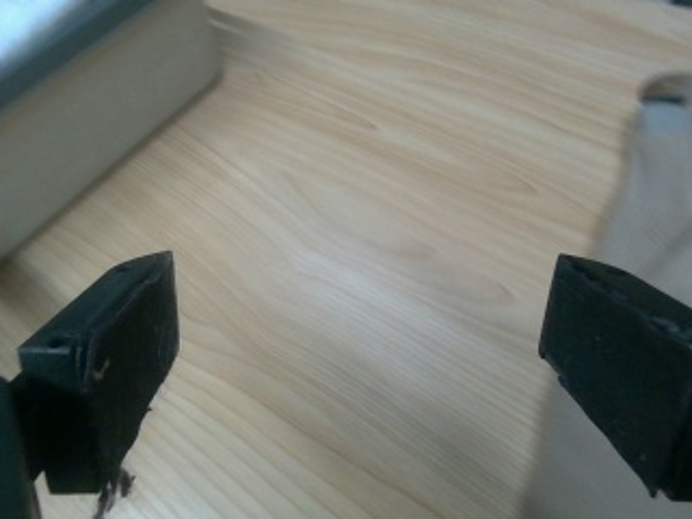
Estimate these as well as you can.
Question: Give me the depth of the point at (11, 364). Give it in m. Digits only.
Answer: 0.222

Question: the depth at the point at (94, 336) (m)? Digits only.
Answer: 0.062

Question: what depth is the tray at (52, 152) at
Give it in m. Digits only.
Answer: 0.245

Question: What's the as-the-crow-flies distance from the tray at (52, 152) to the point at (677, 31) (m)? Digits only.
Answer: 0.383

